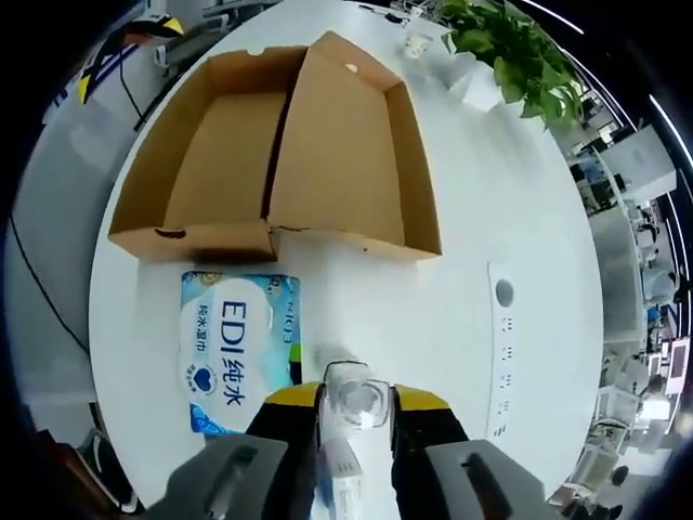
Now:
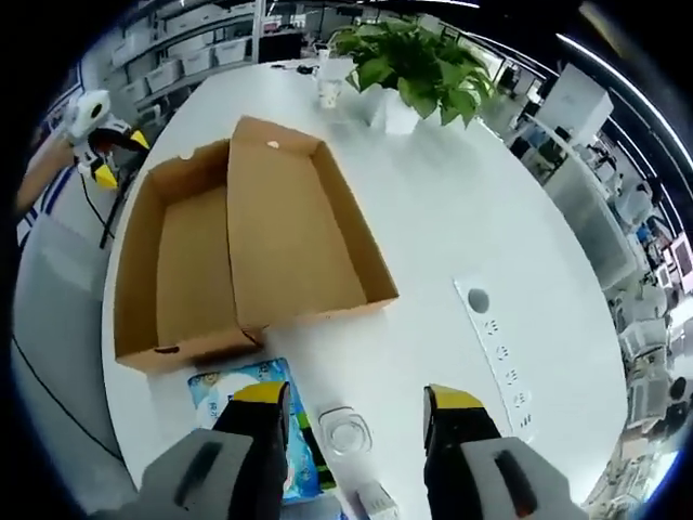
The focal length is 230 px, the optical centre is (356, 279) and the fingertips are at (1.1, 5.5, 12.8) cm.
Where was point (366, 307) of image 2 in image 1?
[409, 251]
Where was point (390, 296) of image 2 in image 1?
[433, 251]
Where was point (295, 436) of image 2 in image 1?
[282, 369]
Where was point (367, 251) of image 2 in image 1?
[421, 202]
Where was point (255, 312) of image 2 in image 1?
[289, 214]
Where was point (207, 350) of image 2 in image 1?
[216, 245]
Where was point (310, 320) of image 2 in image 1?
[345, 245]
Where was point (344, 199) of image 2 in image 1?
[411, 144]
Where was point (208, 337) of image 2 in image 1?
[224, 228]
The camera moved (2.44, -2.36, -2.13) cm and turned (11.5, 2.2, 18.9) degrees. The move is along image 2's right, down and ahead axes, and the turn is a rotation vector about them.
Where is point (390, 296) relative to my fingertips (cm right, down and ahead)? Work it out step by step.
Match in image 1: (433, 251)
Lens distortion: too large to triangulate
Estimated depth ≈ 24.7 cm
Right of the camera = (x - centre x) × depth / focal length = (390 - 356) × 24.7 / 230 = 3.7 cm
Down from the camera = (y - centre y) × depth / focal length = (296 - 279) × 24.7 / 230 = 1.8 cm
From the fingertips = (right, down, depth) - fingertips = (3.7, 1.8, 24.7) - (1.1, 5.5, 12.8) = (2.6, -3.7, 11.9) cm
If I closed now, would that point be between the fingertips? no
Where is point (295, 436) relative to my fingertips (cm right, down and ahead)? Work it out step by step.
Match in image 1: (282, 369)
Lens distortion: too large to triangulate
Estimated depth ≈ 16.6 cm
Right of the camera ≈ -5.6 cm
Down from the camera ≈ 14.1 cm
From the fingertips = (right, down, depth) - fingertips = (-5.6, 14.1, 16.6) - (1.1, 5.5, 12.8) = (-6.7, 8.6, 3.8) cm
If I closed now, would that point be between the fingertips? no
